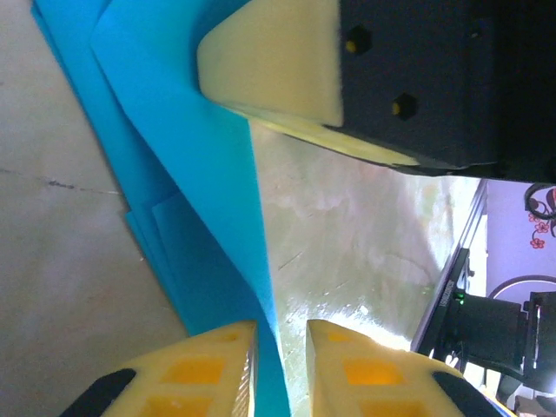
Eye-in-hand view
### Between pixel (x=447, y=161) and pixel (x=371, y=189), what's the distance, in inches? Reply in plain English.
Roughly 4.5 inches in a straight line.

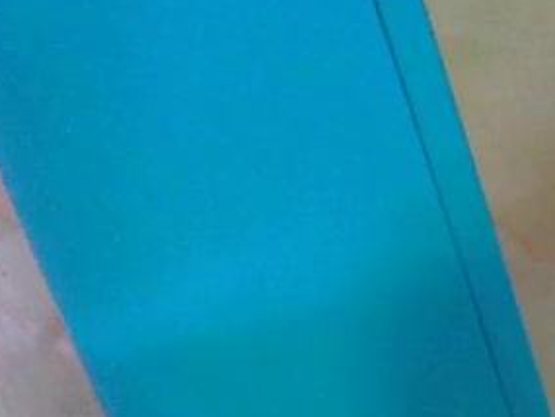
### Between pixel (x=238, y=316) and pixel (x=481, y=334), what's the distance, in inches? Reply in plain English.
Roughly 1.5 inches in a straight line.

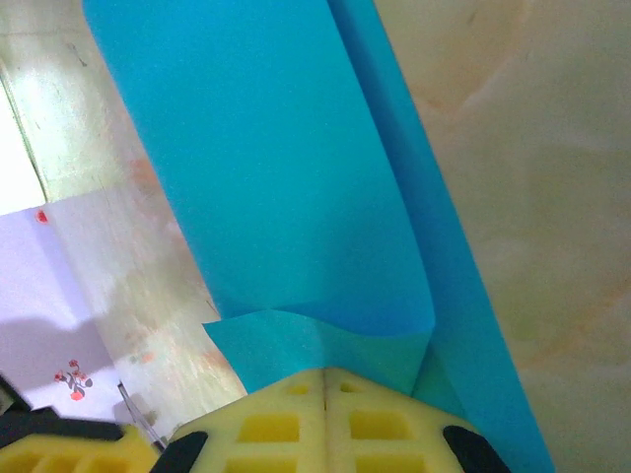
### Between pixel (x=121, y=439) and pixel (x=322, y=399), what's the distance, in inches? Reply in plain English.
Roughly 2.6 inches in a straight line.

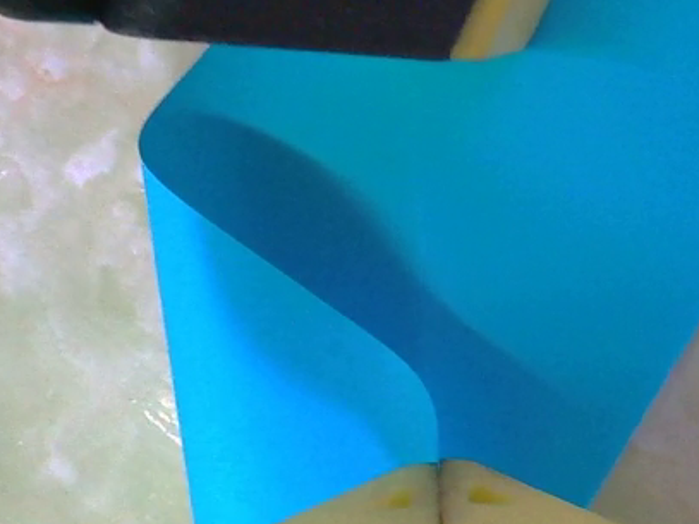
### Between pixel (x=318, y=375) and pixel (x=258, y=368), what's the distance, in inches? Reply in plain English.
Roughly 0.4 inches in a straight line.

